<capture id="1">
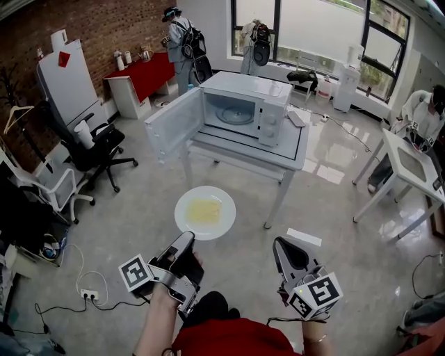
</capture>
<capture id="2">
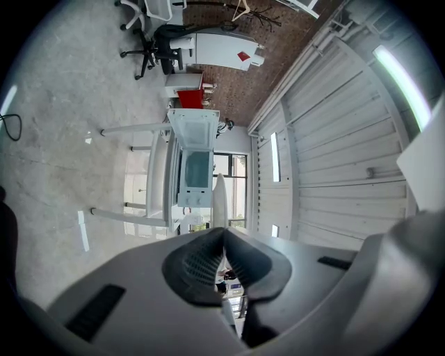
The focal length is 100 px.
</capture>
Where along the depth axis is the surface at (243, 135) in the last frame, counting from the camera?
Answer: Roughly 12.5 ft from the viewpoint.
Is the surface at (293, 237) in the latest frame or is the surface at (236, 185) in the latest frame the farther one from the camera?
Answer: The surface at (236, 185) in the latest frame, by depth.
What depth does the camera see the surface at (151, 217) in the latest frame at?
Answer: I'd estimate 2.1 ft.
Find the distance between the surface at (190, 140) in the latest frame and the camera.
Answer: 2.0 ft or so.
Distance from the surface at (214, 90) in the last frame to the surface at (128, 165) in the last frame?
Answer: I'd say 8.5 ft.
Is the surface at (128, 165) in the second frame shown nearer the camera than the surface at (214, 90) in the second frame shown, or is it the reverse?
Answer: the surface at (128, 165) in the second frame shown
